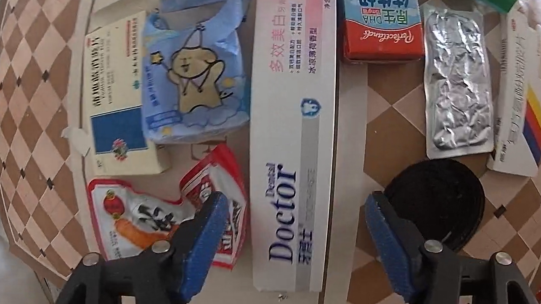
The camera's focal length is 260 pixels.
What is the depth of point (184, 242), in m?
0.077
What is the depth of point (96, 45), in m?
0.160
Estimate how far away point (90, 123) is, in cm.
16.6
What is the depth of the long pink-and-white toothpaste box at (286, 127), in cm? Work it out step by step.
Actual size ~ 5.0 cm
Opposite edges: (250, 127), (335, 129)
Size in pixels = sqrt((335 - 250)**2 + (129 - 127)**2) = 85 px
Distance = focal length * actual size / size in pixels = 260 * 5.0 / 85 = 15.3 cm
